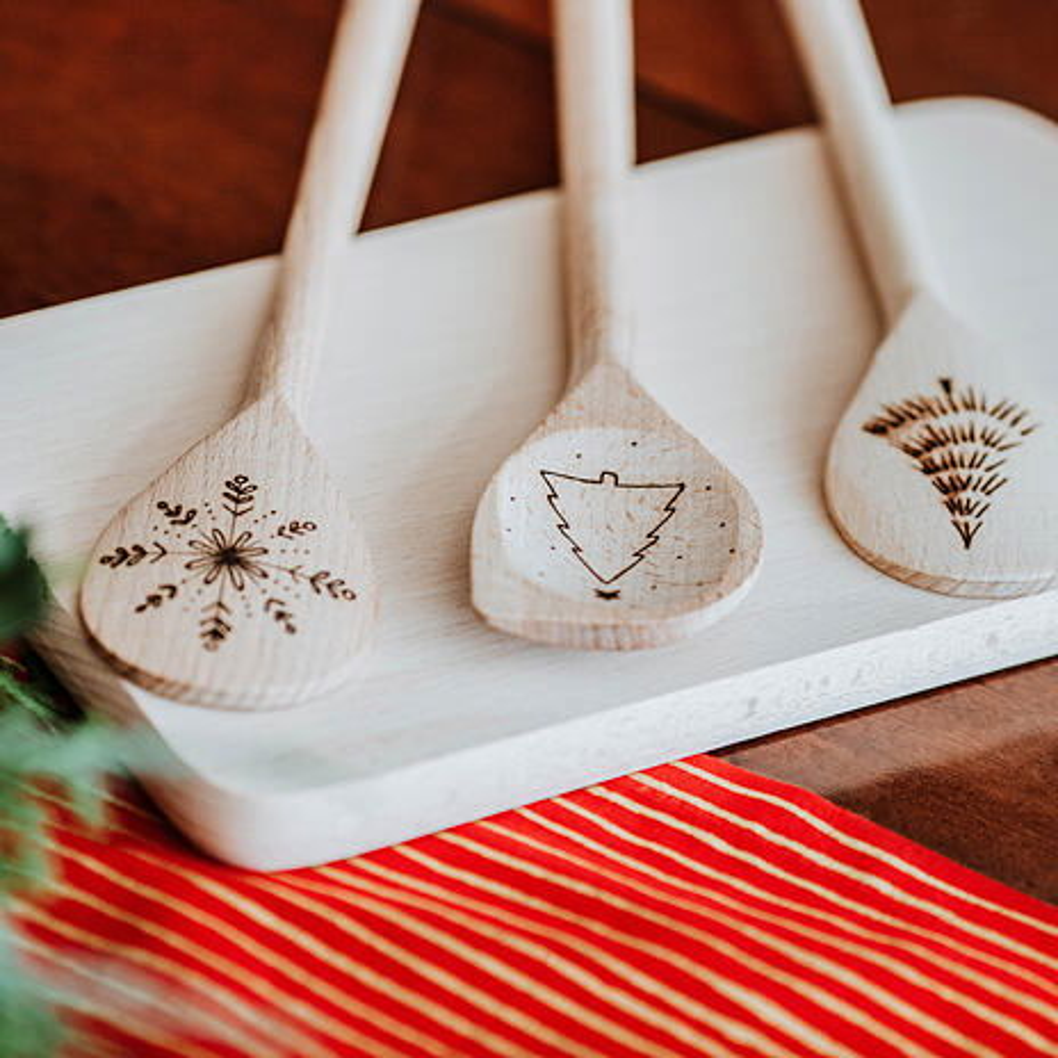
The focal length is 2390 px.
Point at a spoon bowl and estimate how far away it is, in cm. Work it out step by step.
Position in the image: (235, 573)
Edges: (149, 689), (318, 454)
Apparent span = √((318 - 149)² + (689 - 454)²) = 289 px
True span ≈ 5.9 cm
Depth = focal length · true span / apparent span = 2390 · 5.9 / 289 = 48.8 cm
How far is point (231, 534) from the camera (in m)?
0.495
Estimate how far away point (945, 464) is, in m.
0.525
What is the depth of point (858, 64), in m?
0.644
